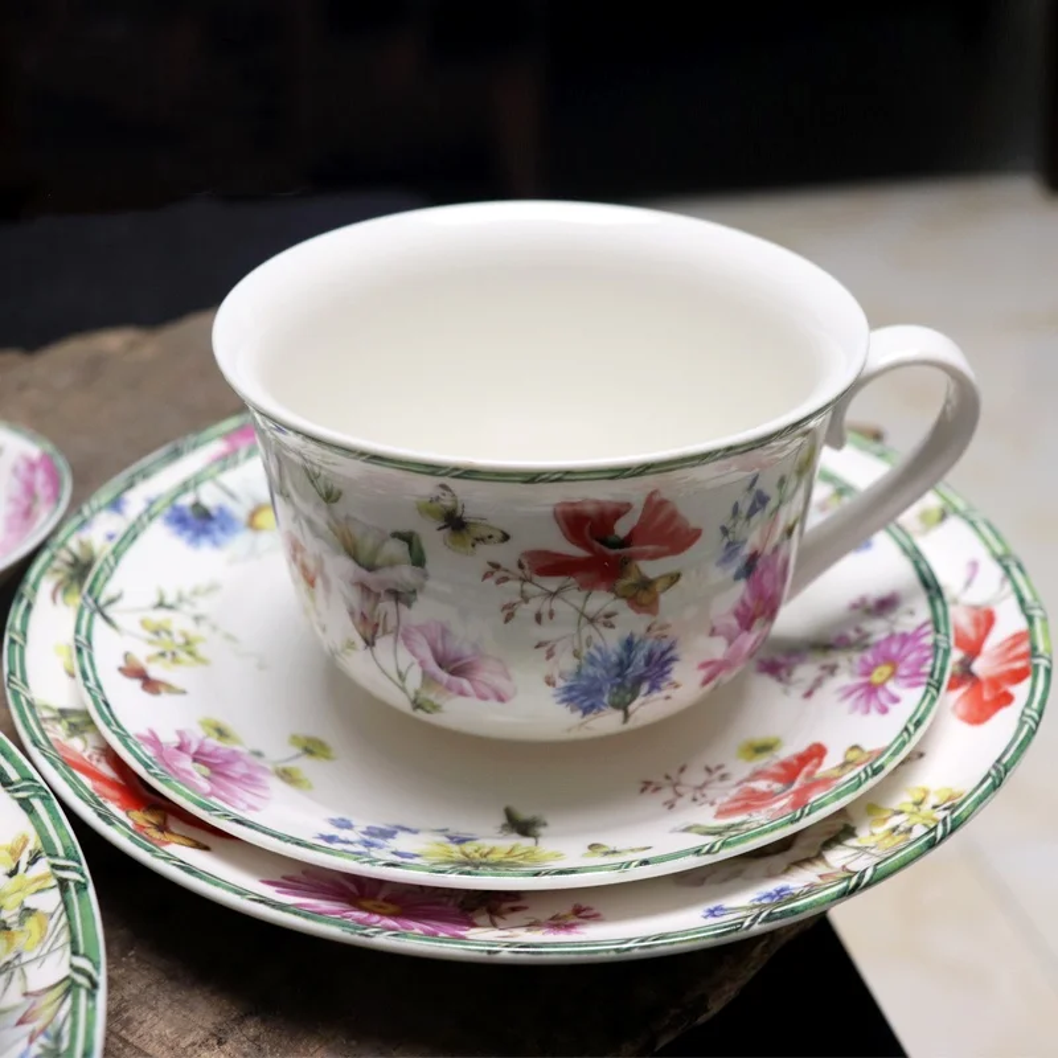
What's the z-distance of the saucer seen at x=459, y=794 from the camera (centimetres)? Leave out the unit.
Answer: 32.9
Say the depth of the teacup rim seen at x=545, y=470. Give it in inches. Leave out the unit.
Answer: 11.4
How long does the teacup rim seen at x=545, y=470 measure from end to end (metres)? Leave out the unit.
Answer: 0.102
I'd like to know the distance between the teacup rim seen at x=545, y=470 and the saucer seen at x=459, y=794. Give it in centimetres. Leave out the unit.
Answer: 6.9
